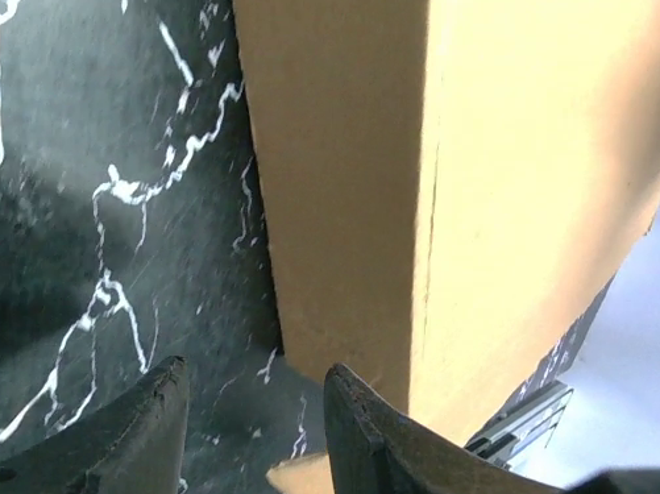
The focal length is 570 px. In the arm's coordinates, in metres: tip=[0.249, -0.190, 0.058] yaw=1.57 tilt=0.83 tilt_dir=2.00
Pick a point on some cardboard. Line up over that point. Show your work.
Cardboard: pixel (472, 107)
Spot straight below the gripper: (156, 307)
Gap right in the image: about 0.060 m
Gap up in the image: about 0.060 m
Image right, in the arm's axes = (cos(yaw), sin(yaw)) = (cos(1.57), sin(1.57)) = (0.001, 1.000)
Image up, in the arm's axes = (-sin(yaw), cos(yaw)) = (-1.000, 0.001)
Move = gap right * image right + gap up * image up = 0.060 * (0.001, 1.000) + 0.060 * (-1.000, 0.001) = (-0.060, 0.060) m
Goal = tip + move = (0.249, -0.190) + (-0.060, 0.060) = (0.189, -0.130) m
Length of the move = sqrt((-0.060)^2 + 0.060^2) = 0.085 m
Lined up before the move (within 0.02 m)? 0.085 >= 0.02, so no
